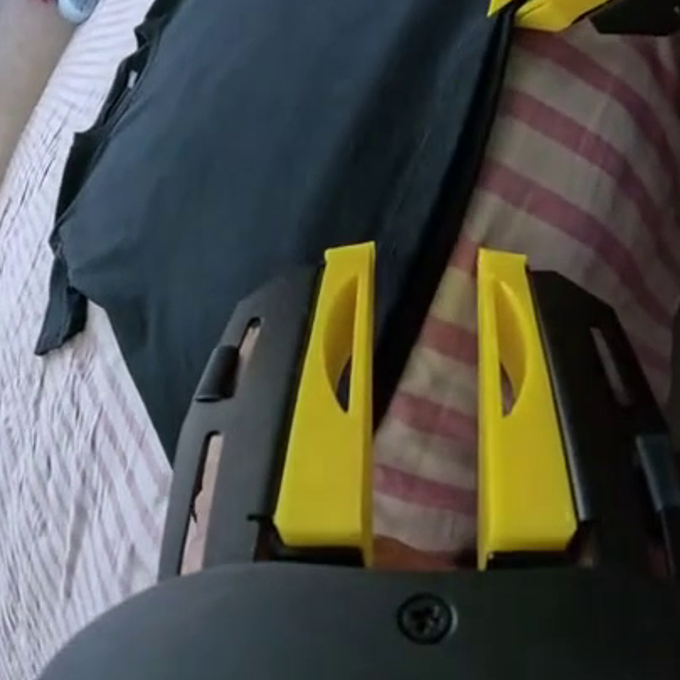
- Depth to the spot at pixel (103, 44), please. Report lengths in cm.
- 123.7 centimeters or so.
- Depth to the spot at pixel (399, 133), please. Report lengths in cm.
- 30.6 centimeters or so.
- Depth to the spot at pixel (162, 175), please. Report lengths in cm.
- 57.9 centimeters or so.
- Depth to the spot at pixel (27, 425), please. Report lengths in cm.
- 86.5 centimeters or so.
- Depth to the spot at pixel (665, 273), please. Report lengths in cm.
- 37.4 centimeters or so.
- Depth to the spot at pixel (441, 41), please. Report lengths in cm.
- 28.7 centimeters or so.
